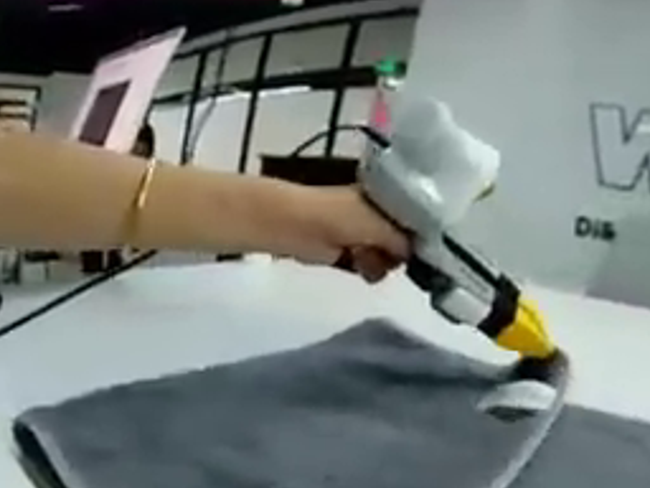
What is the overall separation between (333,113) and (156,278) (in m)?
4.080

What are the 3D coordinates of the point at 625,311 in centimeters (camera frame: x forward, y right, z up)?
(94.2, 59.4, -12.5)

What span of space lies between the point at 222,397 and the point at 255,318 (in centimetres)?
28.2

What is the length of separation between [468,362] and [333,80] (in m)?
4.622

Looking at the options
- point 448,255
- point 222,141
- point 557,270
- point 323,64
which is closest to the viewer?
point 448,255

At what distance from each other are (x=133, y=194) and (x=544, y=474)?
321mm

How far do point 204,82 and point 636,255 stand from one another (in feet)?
16.080

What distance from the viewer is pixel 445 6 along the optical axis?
133.36 inches

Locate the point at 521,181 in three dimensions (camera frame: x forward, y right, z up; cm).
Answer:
(311.8, 117.0, 39.9)

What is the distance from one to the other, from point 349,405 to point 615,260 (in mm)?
2111

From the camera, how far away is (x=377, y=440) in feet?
0.958

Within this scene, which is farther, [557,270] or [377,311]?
[557,270]

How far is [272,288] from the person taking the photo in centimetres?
84.6

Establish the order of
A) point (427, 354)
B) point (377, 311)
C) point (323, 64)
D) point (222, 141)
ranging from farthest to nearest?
point (222, 141)
point (323, 64)
point (377, 311)
point (427, 354)

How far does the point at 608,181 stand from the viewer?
2.884 meters

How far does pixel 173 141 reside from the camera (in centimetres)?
589.6

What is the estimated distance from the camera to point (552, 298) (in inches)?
39.08

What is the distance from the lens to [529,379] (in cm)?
37.3

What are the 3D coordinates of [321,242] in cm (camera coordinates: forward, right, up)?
(38.6, -0.3, 0.1)

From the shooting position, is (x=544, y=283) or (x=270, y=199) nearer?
(x=270, y=199)

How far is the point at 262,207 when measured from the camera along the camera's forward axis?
0.378 metres

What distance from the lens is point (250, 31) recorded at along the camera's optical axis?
17.715 feet

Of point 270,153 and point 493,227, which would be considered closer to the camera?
point 493,227
